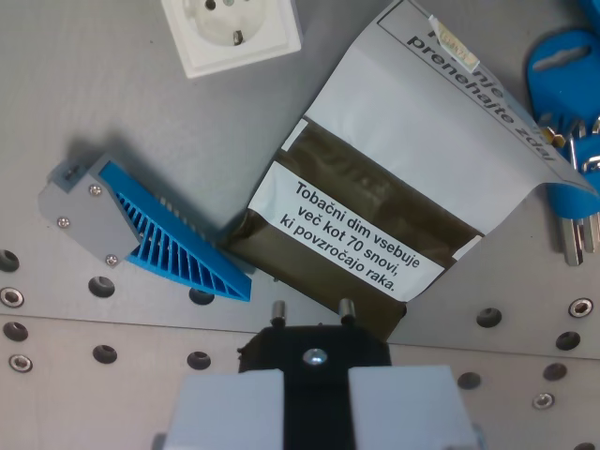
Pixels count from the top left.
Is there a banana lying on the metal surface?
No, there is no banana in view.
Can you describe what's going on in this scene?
A metal surface with holes and screws holds several scattered items, including a crumpled pouch with printed text, a white socket, and a grey and blue ribbed part. Some blue-handled metal items sit at the right edge. At the bottom, two pale gripper fingers are around a black piece with two metal pins.
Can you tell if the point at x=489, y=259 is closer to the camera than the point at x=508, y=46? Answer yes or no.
No.
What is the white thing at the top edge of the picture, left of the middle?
A power socket
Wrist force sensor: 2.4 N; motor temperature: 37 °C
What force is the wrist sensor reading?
2.4 N
